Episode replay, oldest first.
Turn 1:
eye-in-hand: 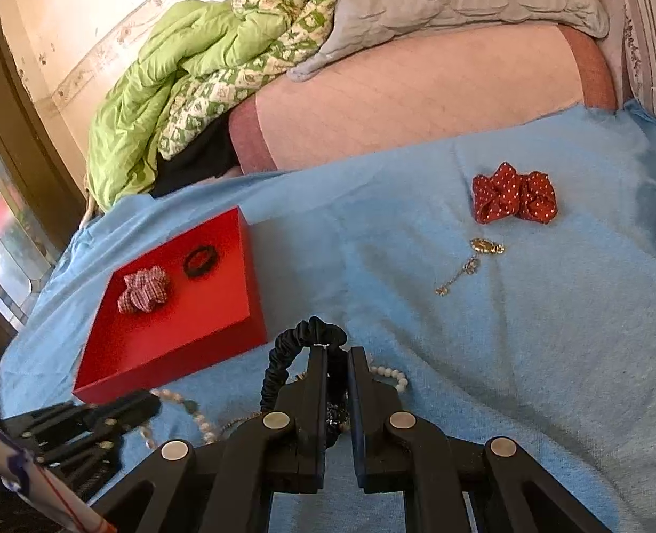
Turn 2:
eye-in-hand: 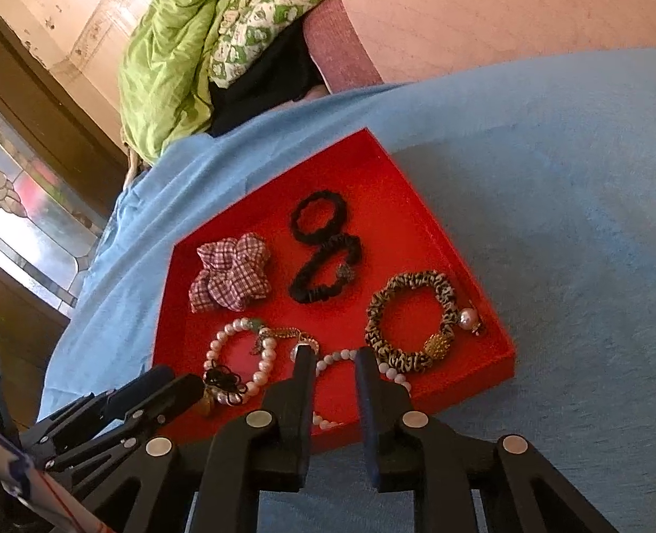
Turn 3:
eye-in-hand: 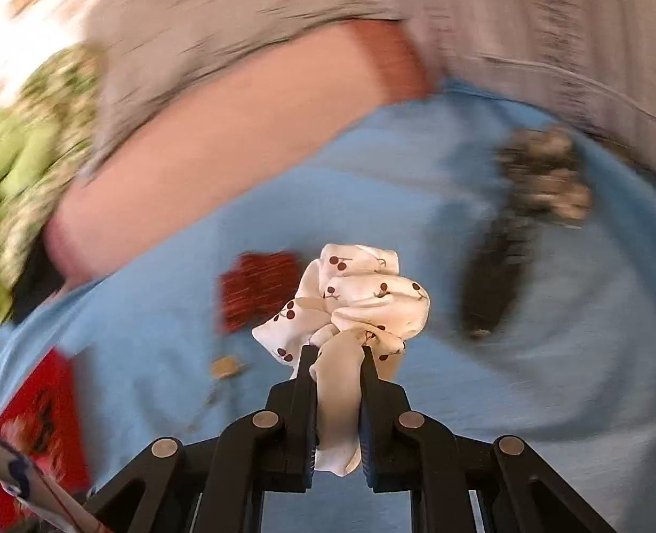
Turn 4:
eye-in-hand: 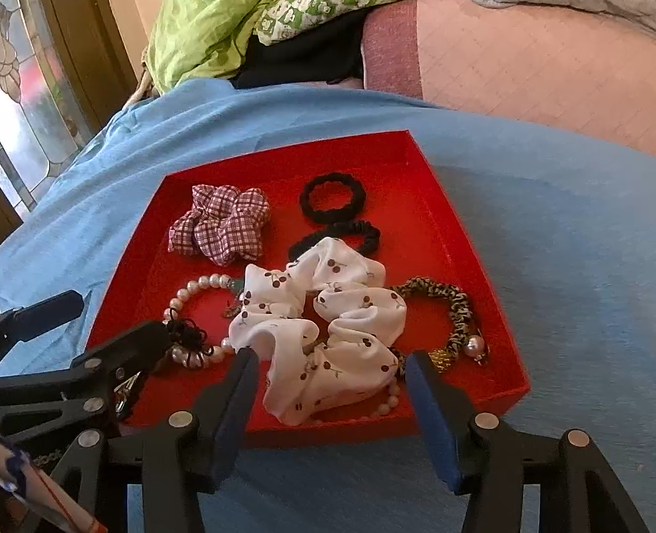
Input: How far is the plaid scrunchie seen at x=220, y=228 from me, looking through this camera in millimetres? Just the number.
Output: 220
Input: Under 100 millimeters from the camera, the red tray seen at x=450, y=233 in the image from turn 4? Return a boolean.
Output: False
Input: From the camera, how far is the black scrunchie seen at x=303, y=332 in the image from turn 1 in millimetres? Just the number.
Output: 128
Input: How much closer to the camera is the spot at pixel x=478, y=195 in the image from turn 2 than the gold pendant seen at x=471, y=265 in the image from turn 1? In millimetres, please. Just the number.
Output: 52
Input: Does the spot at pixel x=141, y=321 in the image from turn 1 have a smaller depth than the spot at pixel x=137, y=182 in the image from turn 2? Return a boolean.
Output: True
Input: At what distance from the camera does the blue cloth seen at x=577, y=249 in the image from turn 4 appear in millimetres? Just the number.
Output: 190
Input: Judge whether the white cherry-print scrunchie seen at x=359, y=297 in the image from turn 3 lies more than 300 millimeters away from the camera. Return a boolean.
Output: False
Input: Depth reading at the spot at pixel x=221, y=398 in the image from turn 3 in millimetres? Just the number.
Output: 246
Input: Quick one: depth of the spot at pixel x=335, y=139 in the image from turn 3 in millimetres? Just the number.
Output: 492
